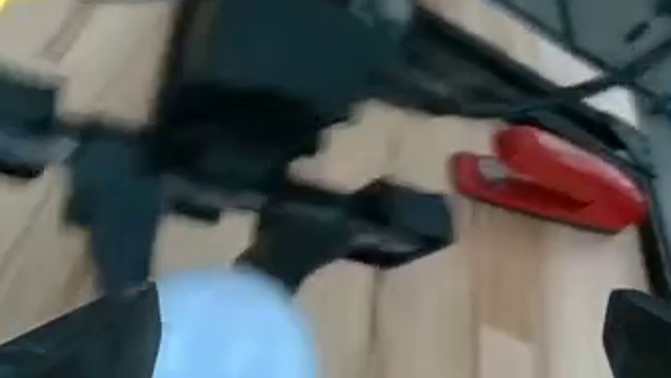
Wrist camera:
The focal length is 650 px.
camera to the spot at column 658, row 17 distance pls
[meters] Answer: I'd say 2.984 meters.
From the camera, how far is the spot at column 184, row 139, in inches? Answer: About 8.6 inches from the camera.
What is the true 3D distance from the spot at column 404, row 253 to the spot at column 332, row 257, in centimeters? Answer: That's roughly 4.5 centimeters.
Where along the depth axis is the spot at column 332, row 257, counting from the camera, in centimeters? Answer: Maybe 23.3 centimeters.
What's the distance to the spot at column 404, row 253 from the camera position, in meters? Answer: The camera is 0.267 meters from the spot at column 404, row 253.
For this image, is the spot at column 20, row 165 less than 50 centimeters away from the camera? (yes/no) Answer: yes
